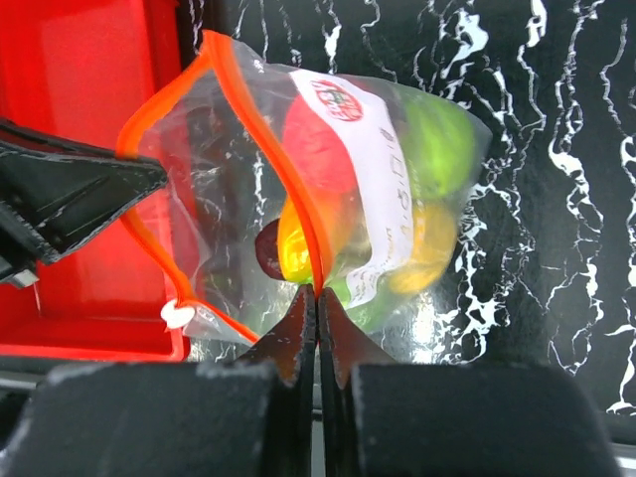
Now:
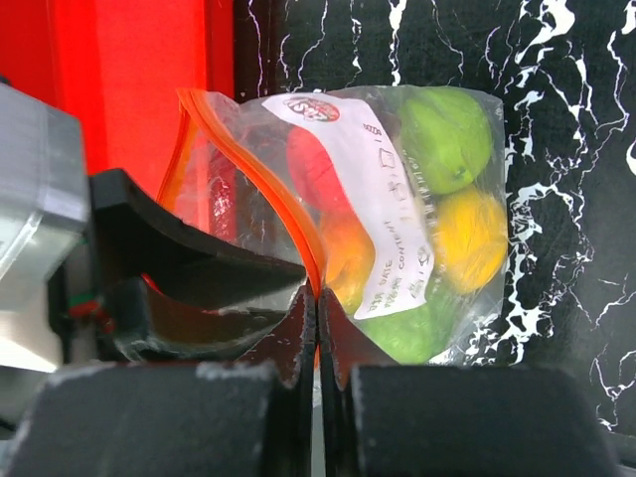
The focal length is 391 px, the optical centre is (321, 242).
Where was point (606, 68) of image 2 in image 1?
[520, 76]
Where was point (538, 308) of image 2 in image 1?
[493, 300]
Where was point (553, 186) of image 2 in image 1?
[490, 185]
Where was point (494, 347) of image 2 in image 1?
[458, 342]
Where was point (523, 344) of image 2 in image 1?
[484, 336]
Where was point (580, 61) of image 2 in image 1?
[498, 72]
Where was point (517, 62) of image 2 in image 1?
[443, 77]
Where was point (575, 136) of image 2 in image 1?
[503, 139]
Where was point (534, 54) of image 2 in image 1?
[457, 69]
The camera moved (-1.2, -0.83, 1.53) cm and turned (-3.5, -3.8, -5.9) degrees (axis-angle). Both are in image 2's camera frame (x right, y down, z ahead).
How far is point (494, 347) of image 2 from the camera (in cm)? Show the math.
In image 1: (458, 342)
Lens distortion: small
With the camera's turn undone = (458, 342) rotated by (3.5, 3.8, 5.9) degrees = (475, 334)
Shift in x = 475 − 494 = -19 px
Pixels from centre = 475 − 321 = 154 px
Depth = (focal length × move right − pixels from centre × move ahead) / shift = (391 × (-1.2) − 154 × 1.53) / (-19) = (-469.2 − 235.62) / (-19) = -704.82 / (-19) = 37.1 cm
